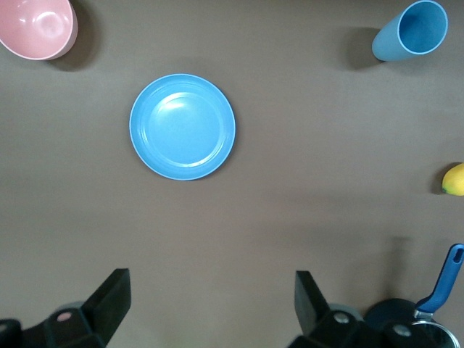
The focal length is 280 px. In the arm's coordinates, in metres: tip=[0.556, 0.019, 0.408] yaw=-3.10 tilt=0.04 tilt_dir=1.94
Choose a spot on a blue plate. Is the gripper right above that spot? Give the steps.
Blue plate: pixel (183, 121)
Where the gripper would land: (224, 174)
Gap right in the image ≈ -0.077 m
Gap up in the image ≈ 0.106 m
Image right, in the arm's axes = (cos(yaw), sin(yaw)) = (cos(-3.10), sin(-3.10)) = (-0.999, -0.042)
Image up, in the arm's axes = (-sin(yaw), cos(yaw)) = (0.042, -0.999)
Move = gap right × image right + gap up × image up = -0.077 × (-0.999, -0.042) + 0.106 × (0.042, -0.999) = (0.081, -0.103) m
New position = tip + move = (0.556, 0.019) + (0.081, -0.103) = (0.637, -0.084) m
Distance to move = √(0.081² + (-0.103)²) = 0.131 m
Lined up (within 0.02 m)? 0.131 ≥ 0.02, so no
